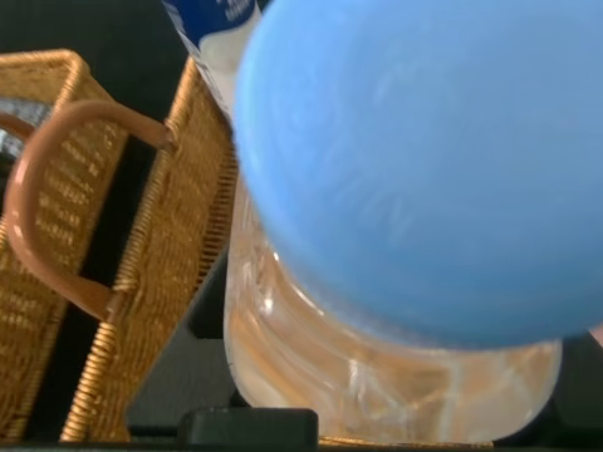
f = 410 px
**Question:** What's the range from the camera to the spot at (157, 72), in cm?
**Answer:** 40.0 cm

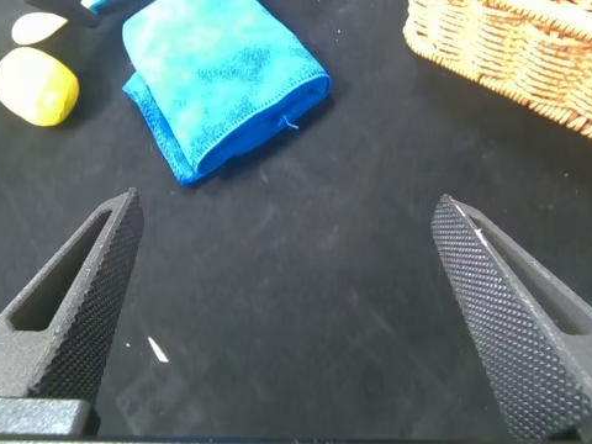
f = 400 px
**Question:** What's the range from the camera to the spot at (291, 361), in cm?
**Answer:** 23.2 cm

